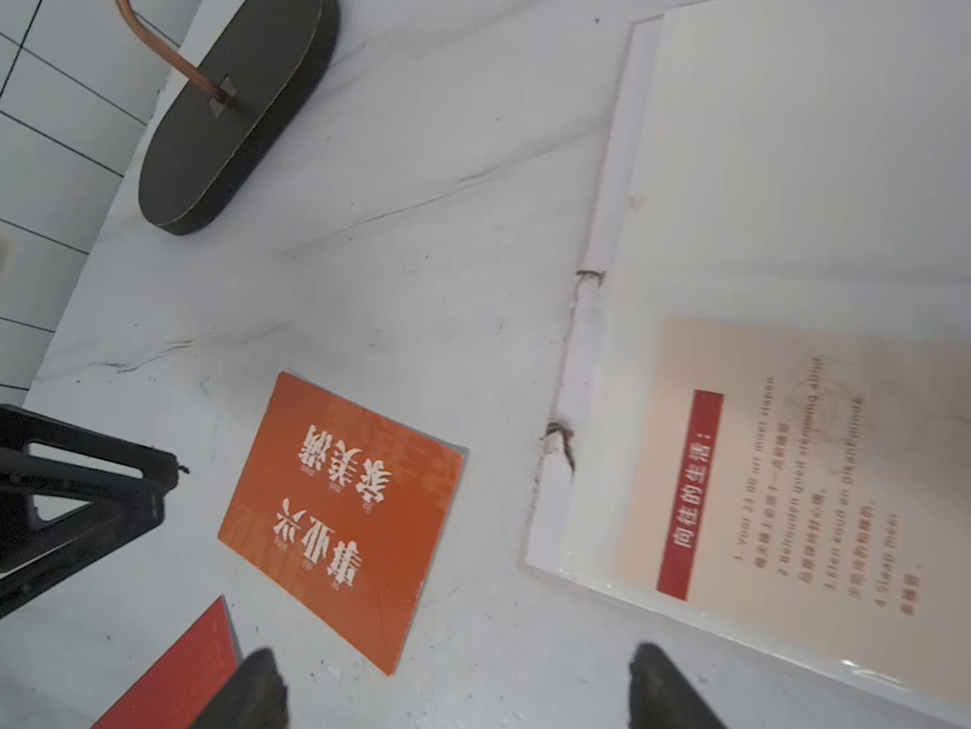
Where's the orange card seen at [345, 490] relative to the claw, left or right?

left

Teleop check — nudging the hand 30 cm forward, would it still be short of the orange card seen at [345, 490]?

nope

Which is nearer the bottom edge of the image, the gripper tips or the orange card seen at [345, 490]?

the gripper tips

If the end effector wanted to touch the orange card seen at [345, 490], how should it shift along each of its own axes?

left by 5.7 cm; down by 10.8 cm; forward by 17.8 cm

